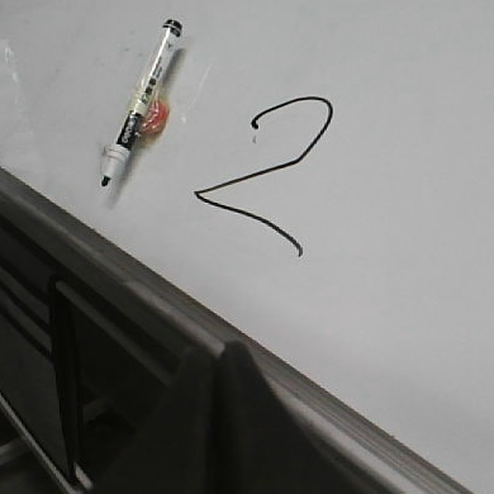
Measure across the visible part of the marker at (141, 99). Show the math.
Physical size ≈ 13.7 cm
Endpoints: (102, 185), (177, 21)
Size in the image = √((177 - 102)² + (185 - 21)²) = 180 px
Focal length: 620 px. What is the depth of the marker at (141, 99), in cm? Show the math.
Distance from the camera = focal length × physical size / size in the image = 620 × 13.7 / 180 = 47.2 cm
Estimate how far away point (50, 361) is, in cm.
67.8
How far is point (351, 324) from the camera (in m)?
0.31
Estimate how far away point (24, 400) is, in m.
0.83
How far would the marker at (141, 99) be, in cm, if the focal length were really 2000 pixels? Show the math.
Distance from the camera = focal length × physical size / size in the image = 2000 × 13.7 / 180 = 152.2 cm
